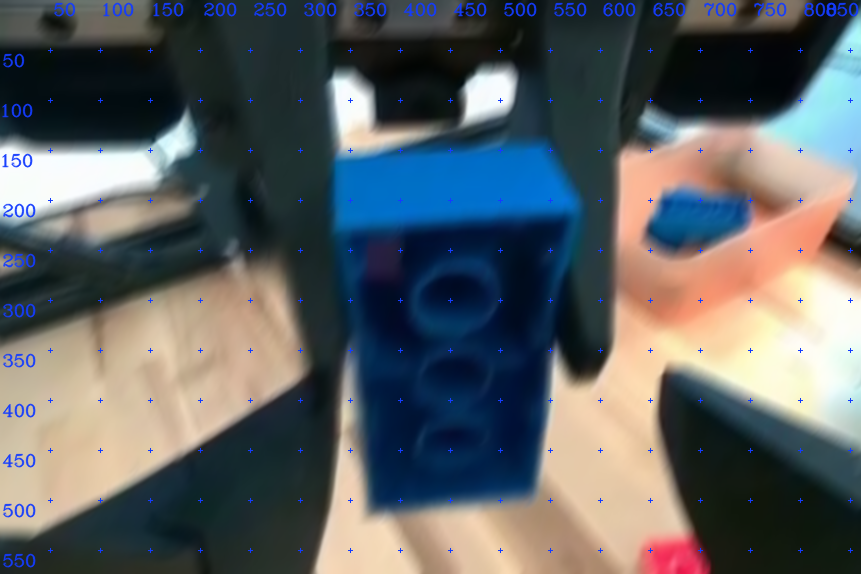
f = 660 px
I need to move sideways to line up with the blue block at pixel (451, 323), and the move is 0.9cm to the left.
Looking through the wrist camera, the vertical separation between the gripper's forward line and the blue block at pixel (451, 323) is 1.3cm up.
